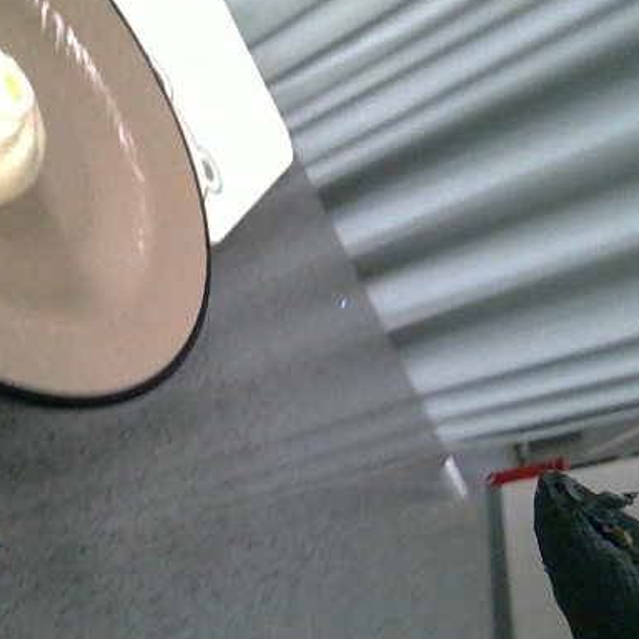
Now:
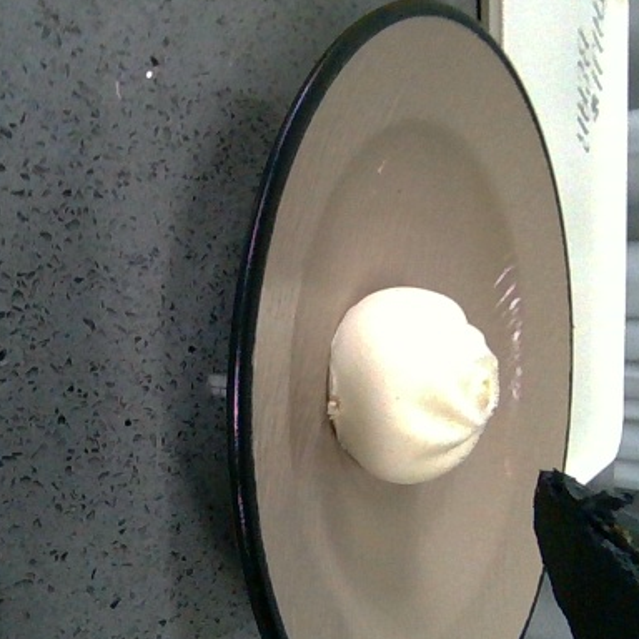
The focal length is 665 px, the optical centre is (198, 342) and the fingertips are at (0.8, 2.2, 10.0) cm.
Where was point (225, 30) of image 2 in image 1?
out of view
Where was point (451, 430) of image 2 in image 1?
[4, 128]
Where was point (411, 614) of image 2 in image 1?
[90, 308]
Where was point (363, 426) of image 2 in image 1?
out of view
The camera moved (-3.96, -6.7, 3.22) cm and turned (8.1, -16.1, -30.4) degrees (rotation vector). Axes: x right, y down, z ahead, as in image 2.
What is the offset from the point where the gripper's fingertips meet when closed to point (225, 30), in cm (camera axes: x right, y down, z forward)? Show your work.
Match in image 1: out of view, so can't triangulate
Depth by eye ≈ 19.4 cm
Right of the camera = (x - centre x) * depth / focal length = (225 - 198) * 19.4 / 665 = 0.8 cm
Down from the camera = (y - centre y) * depth / focal length = (30 - 342) * 19.4 / 665 = -9.1 cm
From the fingertips = (right, down, depth) - fingertips = (0.8, -9.1, 19.4) - (0.8, 2.2, 10.0) = (0.0, -11.3, 9.4) cm
Between the fingers? no
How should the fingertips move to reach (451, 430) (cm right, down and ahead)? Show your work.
Match in image 1: (4, 128)
Lens distortion: small
Without the rotation = (4, 128) rotated by (-8.1, 16.1, 30.4) degrees = (294, 210)
Disparity in y = 210 - 430 = -220 px
Pixels from centre = 210 - 342 = -132 px
Depth = (focal length * move down - pixels from centre * move ahead) / disparity = (665 * (-6.7) - (-132) * 3.22) / (-220) = (-4455.5 - (-425.04)) / (-220) = -4030.46 / (-220) = 18.3 cm
Right of the camera = (x - centre x) * depth / focal length = (451 - 198) * 18.3 / 665 = 7.0 cm
Down from the camera = (y - centre y) * depth / focal length = (430 - 342) * 18.3 / 665 = 2.4 cm
From the fingertips = (right, down, depth) - fingertips = (7.0, 2.4, 18.3) - (0.8, 2.2, 10.0) = (6.2, 0.2, 8.3) cm
Between the fingers? no
